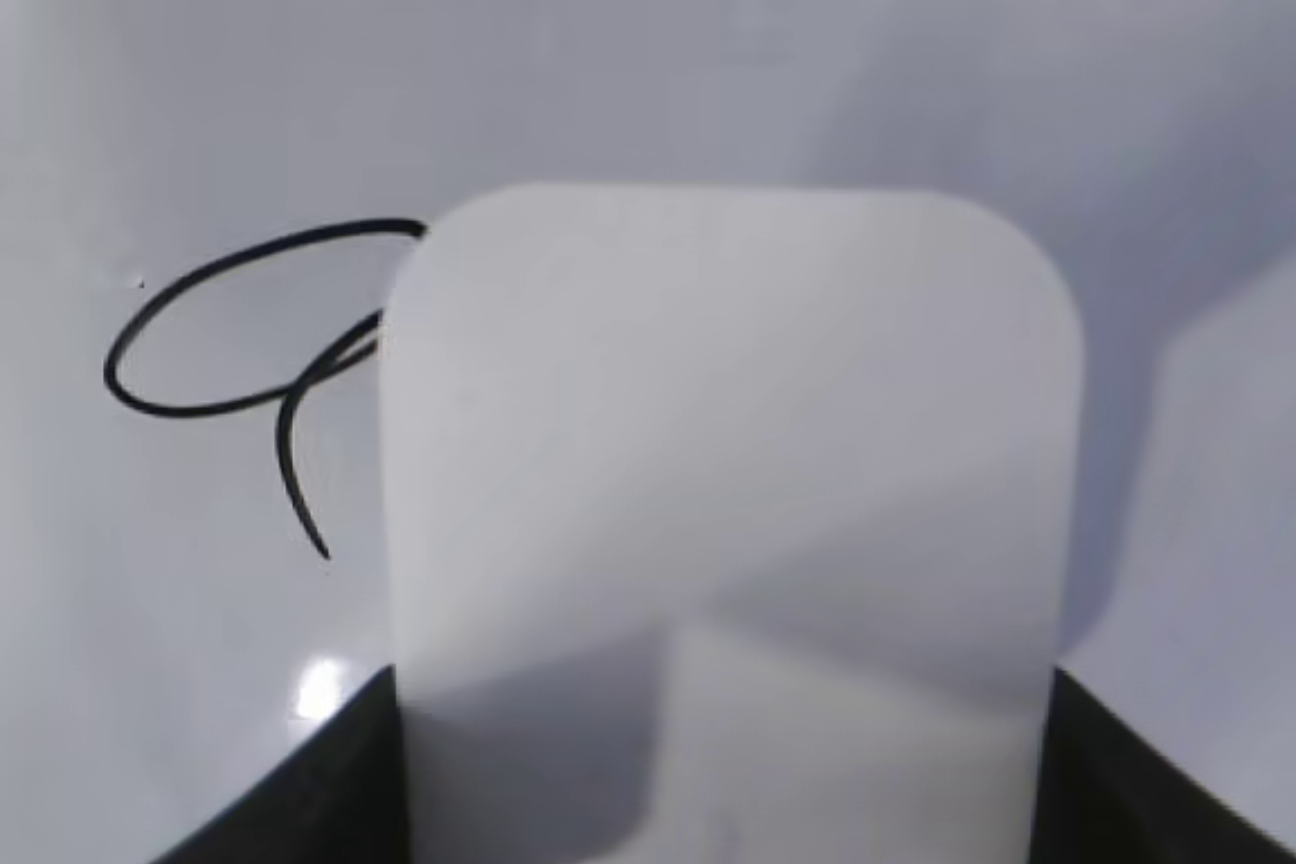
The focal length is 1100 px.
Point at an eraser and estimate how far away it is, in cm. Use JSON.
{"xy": [721, 541], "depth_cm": 9.7}
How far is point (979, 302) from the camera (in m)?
0.09
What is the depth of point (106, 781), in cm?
20.4
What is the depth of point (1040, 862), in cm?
10.2
